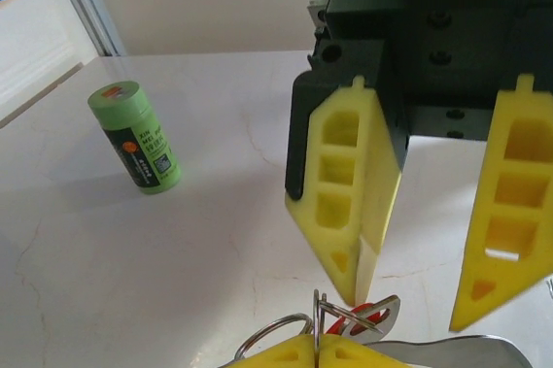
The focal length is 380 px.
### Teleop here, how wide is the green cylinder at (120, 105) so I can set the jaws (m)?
Maybe 0.050 meters.

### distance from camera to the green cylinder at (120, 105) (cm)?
34.0 centimeters.

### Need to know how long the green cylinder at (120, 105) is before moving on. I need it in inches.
Around 4.4 inches long.

